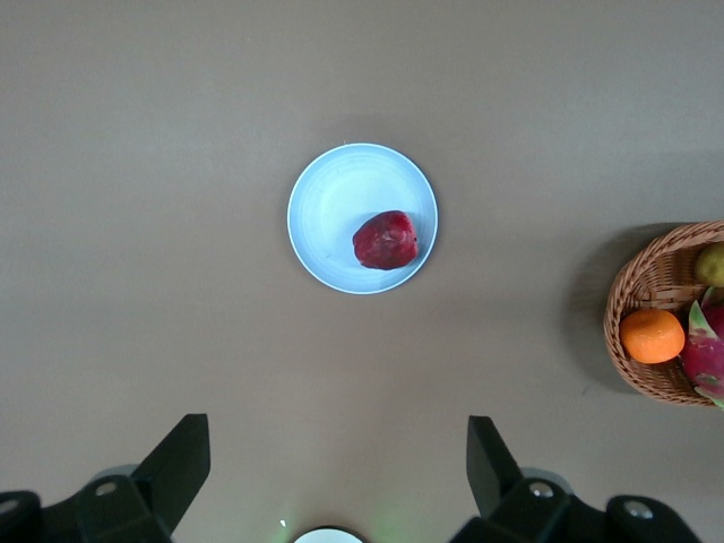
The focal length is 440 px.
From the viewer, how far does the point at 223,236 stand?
615mm

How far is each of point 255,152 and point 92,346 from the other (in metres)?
0.386

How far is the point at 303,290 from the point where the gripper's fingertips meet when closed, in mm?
472

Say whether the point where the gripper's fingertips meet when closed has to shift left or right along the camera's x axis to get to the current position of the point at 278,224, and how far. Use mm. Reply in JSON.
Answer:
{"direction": "left", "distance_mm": 110}

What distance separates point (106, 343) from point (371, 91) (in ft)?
1.743

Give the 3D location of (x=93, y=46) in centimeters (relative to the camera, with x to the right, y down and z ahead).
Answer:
(-35.6, -30.0, 56.9)

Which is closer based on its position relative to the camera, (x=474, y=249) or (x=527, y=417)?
(x=474, y=249)

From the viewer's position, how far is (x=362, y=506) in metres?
0.697

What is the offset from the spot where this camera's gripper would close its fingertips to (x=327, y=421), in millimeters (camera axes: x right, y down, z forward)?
(-48, 159, 505)

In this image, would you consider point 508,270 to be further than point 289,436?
No

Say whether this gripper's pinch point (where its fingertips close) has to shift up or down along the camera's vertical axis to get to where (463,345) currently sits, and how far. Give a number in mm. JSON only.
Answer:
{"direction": "down", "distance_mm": 38}

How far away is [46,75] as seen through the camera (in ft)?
1.896

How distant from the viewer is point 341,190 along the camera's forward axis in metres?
0.592

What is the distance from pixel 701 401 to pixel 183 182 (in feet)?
2.466

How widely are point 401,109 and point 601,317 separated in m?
0.403

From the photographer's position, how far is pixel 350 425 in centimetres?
66.9

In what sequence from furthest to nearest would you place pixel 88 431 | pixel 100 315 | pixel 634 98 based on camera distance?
pixel 88 431 → pixel 100 315 → pixel 634 98

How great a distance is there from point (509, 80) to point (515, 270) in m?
0.250

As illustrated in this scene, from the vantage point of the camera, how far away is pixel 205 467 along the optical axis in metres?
0.147

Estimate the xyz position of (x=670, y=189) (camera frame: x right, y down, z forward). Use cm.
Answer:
(40.7, -11.6, 58.1)

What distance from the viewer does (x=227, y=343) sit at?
0.648m

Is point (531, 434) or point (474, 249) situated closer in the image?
point (474, 249)

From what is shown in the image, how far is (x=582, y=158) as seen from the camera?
0.577 metres

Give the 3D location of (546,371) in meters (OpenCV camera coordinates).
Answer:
(0.266, 0.140, 0.640)

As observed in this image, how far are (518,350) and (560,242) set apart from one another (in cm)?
16.4

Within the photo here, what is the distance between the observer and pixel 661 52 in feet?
1.793

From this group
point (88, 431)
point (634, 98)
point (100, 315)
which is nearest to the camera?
point (634, 98)
